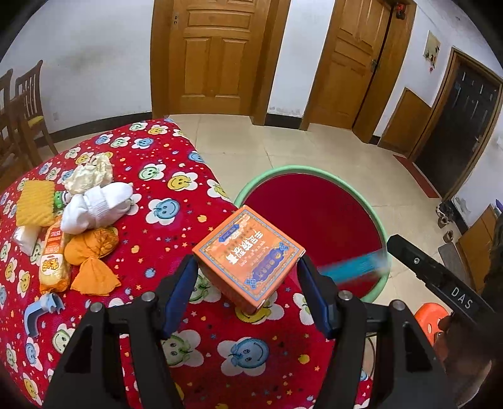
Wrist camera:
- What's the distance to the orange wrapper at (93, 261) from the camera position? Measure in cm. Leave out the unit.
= 12.2
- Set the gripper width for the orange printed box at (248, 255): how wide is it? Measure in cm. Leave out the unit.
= 4.6
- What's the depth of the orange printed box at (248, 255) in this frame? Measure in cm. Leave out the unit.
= 9.9
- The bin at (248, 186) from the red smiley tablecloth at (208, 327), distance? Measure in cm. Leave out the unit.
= 20.4
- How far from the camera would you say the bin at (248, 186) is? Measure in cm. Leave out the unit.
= 28.3
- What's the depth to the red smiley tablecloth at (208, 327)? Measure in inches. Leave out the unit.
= 4.8
